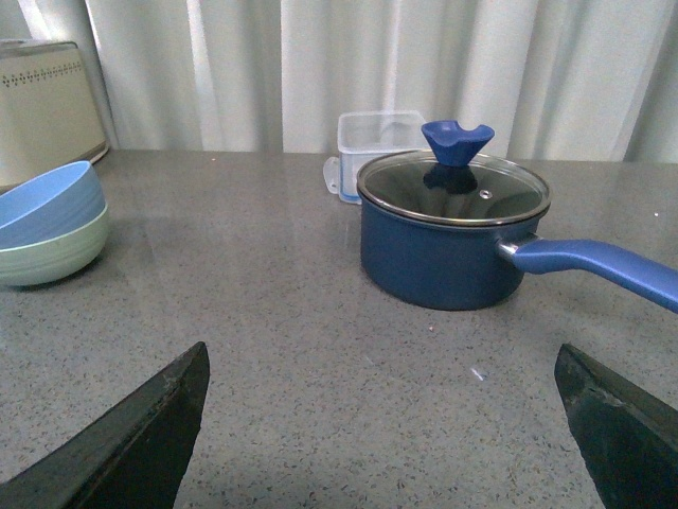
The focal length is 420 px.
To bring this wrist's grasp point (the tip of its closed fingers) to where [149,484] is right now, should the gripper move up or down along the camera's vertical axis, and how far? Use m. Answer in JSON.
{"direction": "down", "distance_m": 0.018}

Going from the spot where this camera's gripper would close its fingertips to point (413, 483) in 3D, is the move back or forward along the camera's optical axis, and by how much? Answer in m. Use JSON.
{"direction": "forward", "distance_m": 0.132}

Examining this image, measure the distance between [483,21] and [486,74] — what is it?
0.244ft

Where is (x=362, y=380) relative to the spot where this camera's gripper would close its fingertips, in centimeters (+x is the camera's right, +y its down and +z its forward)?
(0.9, 6.2, 19.6)

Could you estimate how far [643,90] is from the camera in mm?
665

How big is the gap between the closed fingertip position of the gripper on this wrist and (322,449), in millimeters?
176

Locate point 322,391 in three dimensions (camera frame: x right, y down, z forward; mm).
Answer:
(-11, 90, 287)

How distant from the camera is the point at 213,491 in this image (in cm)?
22.9

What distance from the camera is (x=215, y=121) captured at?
2.410 ft

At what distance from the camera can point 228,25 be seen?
0.65 meters

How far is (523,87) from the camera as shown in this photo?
2.248 feet

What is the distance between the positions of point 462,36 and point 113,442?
740mm

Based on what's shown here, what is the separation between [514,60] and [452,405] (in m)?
0.57

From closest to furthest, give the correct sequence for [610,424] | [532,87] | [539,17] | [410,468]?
1. [610,424]
2. [410,468]
3. [539,17]
4. [532,87]

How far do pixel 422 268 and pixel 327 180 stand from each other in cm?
30.2

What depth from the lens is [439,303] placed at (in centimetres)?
35.9

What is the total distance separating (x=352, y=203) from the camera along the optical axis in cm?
55.9

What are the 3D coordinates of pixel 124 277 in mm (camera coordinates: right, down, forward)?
(-211, 17, 413)

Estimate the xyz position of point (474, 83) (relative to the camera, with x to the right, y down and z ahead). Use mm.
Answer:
(215, -282, 671)

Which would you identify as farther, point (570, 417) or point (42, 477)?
point (570, 417)

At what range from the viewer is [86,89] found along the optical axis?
2.251 ft

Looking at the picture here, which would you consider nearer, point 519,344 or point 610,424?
point 610,424

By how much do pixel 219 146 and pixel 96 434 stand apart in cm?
75.2

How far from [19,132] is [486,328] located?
61.9 centimetres

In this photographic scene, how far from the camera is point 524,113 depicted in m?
0.71

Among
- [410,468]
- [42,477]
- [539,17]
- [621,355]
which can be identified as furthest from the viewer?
[539,17]

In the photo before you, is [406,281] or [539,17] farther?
[539,17]
